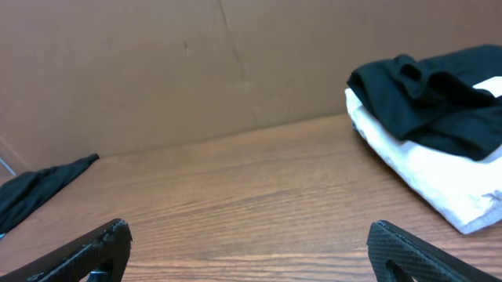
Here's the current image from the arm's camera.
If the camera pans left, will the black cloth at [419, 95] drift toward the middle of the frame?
no
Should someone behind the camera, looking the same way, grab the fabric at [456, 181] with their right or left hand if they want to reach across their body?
left
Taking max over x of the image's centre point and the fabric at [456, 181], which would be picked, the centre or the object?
the object
